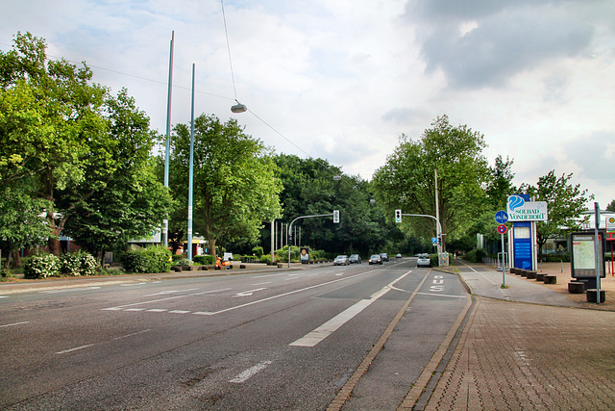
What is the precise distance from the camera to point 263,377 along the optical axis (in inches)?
204

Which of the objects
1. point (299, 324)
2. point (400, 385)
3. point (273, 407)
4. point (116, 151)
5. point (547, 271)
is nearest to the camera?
point (273, 407)

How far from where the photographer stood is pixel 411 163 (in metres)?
53.5

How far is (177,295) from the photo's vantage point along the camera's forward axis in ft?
48.0

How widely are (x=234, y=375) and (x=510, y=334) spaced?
5.39 metres

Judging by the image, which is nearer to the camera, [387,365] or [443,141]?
[387,365]

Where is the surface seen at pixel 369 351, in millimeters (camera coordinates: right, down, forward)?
(954, 2248, 6676)

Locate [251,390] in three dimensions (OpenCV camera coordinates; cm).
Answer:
(-61, 200, 470)

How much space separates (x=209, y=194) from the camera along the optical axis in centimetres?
4172

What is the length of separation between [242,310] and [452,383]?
7.05 metres

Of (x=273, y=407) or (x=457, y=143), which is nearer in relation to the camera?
(x=273, y=407)

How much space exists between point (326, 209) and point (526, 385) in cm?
6947

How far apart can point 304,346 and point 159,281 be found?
18731 mm

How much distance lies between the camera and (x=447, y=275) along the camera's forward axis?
99.0 feet

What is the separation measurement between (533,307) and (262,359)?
916 cm

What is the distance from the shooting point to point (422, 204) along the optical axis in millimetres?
58000

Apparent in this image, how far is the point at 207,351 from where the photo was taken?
650 cm

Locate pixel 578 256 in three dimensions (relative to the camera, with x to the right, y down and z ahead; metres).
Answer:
(9.09, 1.71, 14.53)

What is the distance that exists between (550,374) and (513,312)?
6284mm

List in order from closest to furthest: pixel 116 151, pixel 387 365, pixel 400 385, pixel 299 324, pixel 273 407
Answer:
pixel 273 407
pixel 400 385
pixel 387 365
pixel 299 324
pixel 116 151

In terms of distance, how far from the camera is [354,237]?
7806 cm

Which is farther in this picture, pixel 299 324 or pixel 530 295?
pixel 530 295

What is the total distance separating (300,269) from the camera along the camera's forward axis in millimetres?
42594
